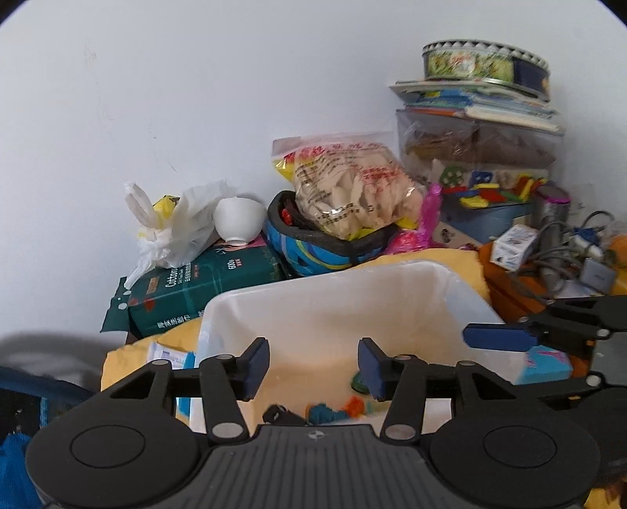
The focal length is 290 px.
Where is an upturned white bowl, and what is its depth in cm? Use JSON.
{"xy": [239, 219], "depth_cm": 47.0}
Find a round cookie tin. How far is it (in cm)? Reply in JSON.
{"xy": [484, 63], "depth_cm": 28.9}
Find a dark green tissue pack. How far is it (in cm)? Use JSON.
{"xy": [196, 290], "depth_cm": 41.4}
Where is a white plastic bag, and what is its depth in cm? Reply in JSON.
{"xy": [172, 227], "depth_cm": 39.4}
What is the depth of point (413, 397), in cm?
7.4
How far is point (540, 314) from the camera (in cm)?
14.3
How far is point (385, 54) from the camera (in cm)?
47.7
